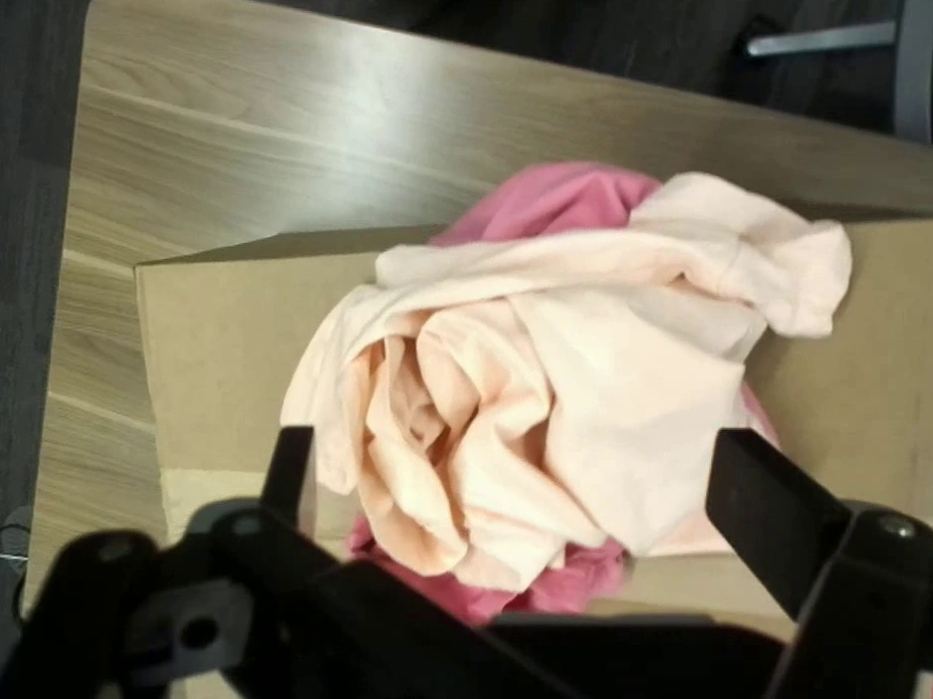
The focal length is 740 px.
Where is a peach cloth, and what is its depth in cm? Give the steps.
Location: (635, 387)
Endpoints: (541, 237), (620, 544)
Span in pixels = √((620 - 541)² + (544 - 237)²) = 317 px
Actual span ≈ 15.1 cm
Distance from the camera = focal length · actual span / span in pixels = 740 · 15.1 / 317 = 35.2 cm
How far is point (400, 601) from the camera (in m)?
0.090
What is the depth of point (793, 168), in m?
0.596
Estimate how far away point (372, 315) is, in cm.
36.4
